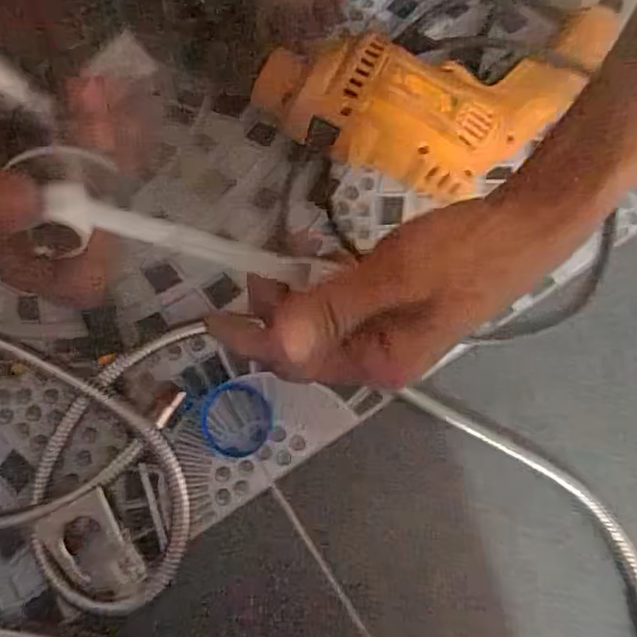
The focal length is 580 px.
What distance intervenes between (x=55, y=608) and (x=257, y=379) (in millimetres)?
193

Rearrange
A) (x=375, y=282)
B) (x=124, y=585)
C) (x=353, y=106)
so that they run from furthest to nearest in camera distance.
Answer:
(x=353, y=106)
(x=124, y=585)
(x=375, y=282)

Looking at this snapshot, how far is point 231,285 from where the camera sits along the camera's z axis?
415 millimetres

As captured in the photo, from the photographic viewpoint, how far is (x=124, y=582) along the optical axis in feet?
1.138

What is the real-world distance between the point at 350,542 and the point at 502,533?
0.105 meters

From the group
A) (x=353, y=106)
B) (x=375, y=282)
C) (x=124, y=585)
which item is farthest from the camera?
(x=353, y=106)

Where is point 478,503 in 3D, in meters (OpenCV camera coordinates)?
(0.109, 0.128, 0.410)

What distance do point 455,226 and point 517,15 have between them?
1.108 ft

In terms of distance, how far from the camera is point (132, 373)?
15.37 inches

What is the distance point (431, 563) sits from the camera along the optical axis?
0.398 m

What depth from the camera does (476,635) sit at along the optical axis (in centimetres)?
38.9

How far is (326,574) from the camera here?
0.384m

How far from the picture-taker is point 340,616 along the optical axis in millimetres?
381

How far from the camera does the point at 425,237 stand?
234 mm

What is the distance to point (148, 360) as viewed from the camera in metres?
0.395

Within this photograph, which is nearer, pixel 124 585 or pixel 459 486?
pixel 124 585

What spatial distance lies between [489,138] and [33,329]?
34.4 cm

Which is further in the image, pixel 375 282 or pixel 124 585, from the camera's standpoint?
pixel 124 585

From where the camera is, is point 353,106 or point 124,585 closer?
point 124,585

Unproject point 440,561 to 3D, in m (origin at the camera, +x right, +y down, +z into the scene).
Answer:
(0.081, 0.164, 0.399)

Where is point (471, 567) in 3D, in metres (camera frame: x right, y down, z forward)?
(0.101, 0.169, 0.401)

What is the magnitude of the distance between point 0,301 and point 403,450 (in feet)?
0.998

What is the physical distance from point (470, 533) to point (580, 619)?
87mm
